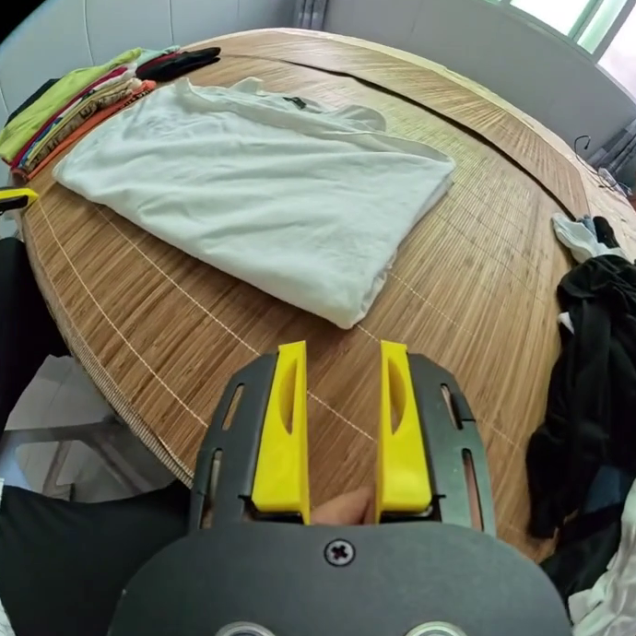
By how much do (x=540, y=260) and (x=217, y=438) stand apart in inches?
17.91

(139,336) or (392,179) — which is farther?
(392,179)

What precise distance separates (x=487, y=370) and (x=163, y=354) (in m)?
0.303

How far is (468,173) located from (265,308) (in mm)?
412

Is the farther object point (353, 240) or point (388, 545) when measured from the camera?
point (353, 240)

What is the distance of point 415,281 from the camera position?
0.819 feet

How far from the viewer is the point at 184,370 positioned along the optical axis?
0.646 ft

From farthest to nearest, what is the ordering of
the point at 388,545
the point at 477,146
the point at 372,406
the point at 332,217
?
the point at 477,146, the point at 332,217, the point at 372,406, the point at 388,545

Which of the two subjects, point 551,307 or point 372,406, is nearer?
point 372,406

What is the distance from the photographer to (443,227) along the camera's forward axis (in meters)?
0.291

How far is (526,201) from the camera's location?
0.366 meters

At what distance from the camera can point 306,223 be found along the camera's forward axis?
247mm

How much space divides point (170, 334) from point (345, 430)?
17.1 cm

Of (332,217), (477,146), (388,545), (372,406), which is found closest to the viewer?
(388,545)

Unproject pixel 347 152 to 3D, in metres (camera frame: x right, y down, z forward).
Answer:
(0.035, -0.235, 0.326)

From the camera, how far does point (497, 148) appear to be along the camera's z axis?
1.477 ft

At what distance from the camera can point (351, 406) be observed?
19.4 cm

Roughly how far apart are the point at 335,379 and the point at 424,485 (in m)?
0.149

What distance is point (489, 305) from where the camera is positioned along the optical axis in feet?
0.814

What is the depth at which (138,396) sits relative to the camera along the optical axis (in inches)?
7.24

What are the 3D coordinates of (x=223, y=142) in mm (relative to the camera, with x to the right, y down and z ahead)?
(-144, -263, 327)

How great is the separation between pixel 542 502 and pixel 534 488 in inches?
0.78

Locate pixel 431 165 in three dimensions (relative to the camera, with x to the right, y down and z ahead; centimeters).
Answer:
(15.5, -22.5, 31.6)
